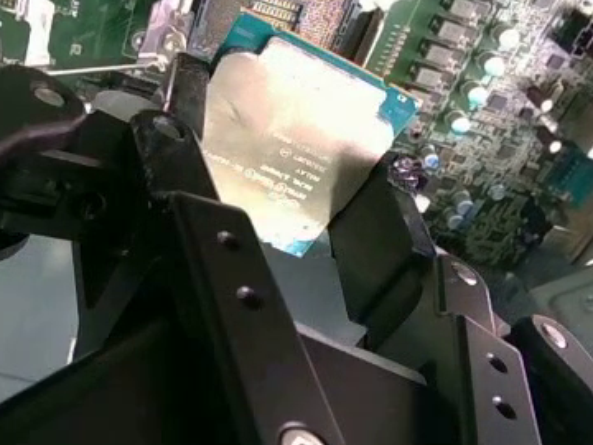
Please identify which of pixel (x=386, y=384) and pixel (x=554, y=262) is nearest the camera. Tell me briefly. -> Pixel (x=386, y=384), it seems.
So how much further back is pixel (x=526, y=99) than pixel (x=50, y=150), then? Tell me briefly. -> Close to 191mm.
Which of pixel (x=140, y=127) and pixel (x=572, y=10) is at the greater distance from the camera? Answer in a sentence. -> My answer is pixel (x=572, y=10).
